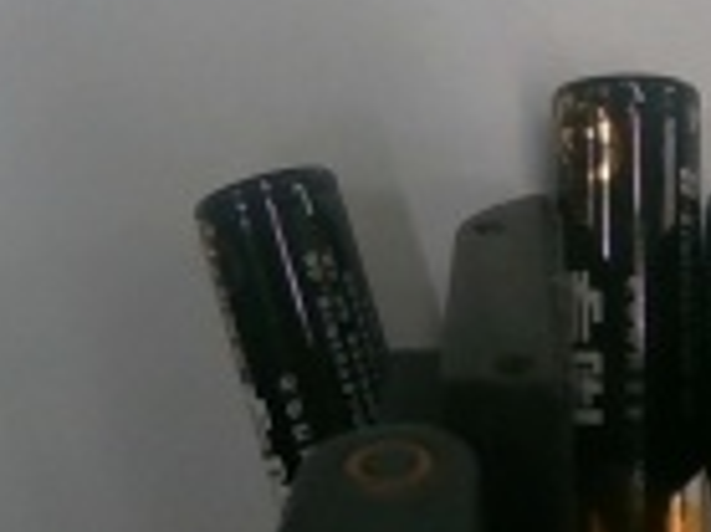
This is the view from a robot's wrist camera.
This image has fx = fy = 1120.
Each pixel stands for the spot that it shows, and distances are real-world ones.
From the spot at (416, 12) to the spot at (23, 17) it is 43 millimeters.
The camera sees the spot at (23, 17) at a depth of 126 millimeters.
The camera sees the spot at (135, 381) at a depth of 120 millimeters.
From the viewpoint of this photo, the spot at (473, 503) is 66 millimeters away.
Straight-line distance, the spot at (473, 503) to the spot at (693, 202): 37 millimeters.
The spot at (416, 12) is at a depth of 117 millimeters.
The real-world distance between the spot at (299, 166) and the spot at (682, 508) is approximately 54 millimeters.
